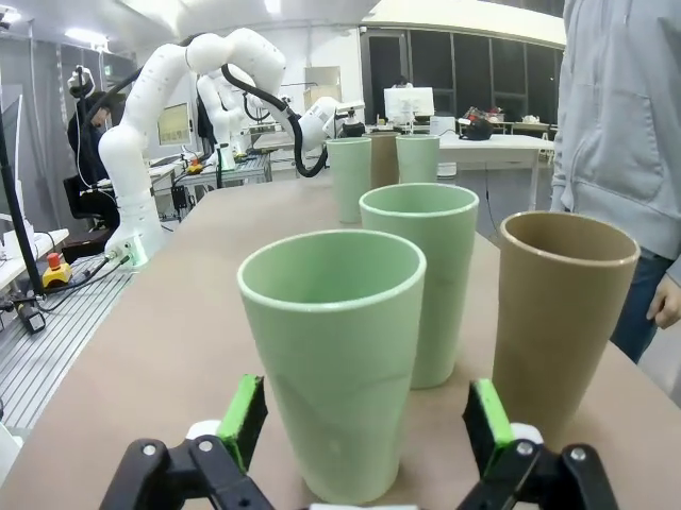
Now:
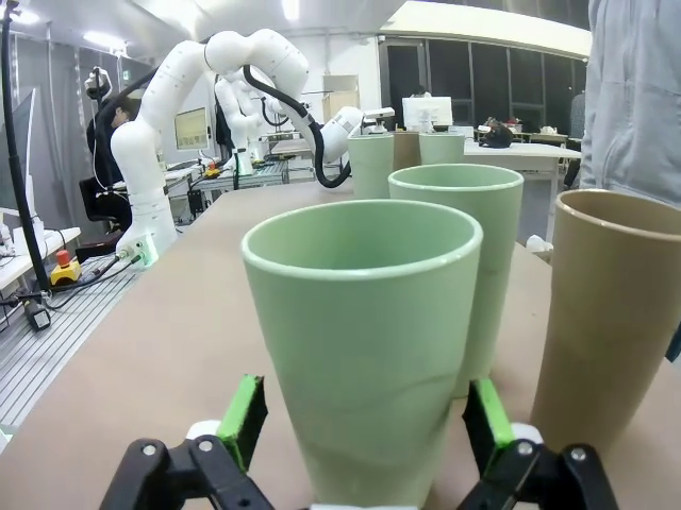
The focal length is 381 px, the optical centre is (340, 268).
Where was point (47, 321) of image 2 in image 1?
[42, 323]
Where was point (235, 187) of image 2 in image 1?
[218, 183]
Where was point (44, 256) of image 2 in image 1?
[36, 260]
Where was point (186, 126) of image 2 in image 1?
[169, 122]
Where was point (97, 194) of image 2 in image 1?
[81, 192]
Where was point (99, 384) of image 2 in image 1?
[104, 385]
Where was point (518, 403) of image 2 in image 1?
hidden
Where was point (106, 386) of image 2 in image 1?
[111, 386]
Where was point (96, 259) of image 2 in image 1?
[85, 260]
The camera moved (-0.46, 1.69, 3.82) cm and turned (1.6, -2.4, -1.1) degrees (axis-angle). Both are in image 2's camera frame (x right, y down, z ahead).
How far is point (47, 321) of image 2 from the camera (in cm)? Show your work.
Match in image 1: (42, 323)
Lens distortion: too large to triangulate
Estimated depth ≈ 68.2 cm
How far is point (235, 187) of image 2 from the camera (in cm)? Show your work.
Match in image 1: (218, 183)
Lens distortion: small
Without the rotation = (218, 183) rotated by (-1.6, 2.4, 1.1) degrees = (238, 193)
Shift in y = 193 − 187 = 6 px, too small to triangulate
Estimated depth ≈ 246.6 cm
